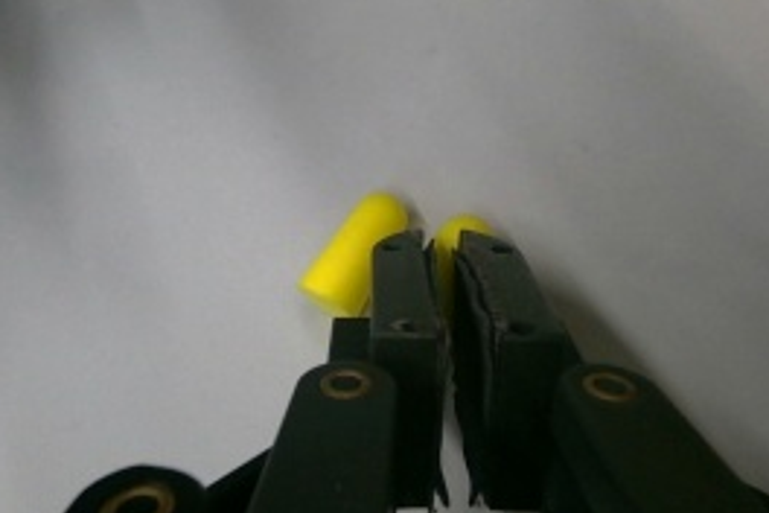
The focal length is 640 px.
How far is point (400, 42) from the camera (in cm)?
14.3
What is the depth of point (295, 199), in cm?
13.3
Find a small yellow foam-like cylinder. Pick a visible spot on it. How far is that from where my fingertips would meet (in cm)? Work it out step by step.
Where the fingertips would meet: pixel (427, 273), depth ≈ 11.2 cm
Small yellow foam-like cylinder: pixel (333, 284), depth ≈ 9.2 cm
Forward = object depth - fingertip depth = 9.2 - 11.2 = -2.0 cm
Right of the fingertips ≈ -1.5 cm
Down from the fingertips ≈ 0.0 cm
Distance = √(forward² + right² + down²) = √((-2.0)² + (-1.5)² + 0.0²) = 2.5 cm
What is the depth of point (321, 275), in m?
0.09
